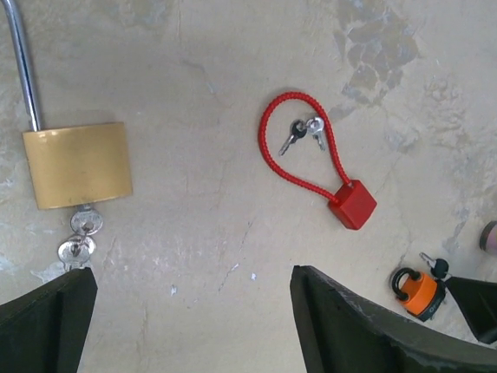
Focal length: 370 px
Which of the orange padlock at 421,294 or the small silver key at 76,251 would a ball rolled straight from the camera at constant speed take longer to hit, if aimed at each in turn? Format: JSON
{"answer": "the orange padlock"}
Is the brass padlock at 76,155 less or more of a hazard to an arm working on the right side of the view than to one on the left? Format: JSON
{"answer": "less"}
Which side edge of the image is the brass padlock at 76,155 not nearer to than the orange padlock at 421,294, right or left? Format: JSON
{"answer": "right"}
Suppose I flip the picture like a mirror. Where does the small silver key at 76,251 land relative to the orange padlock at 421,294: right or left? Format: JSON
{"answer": "right"}
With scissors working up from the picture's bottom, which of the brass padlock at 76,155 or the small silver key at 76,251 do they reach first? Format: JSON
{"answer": "the small silver key"}
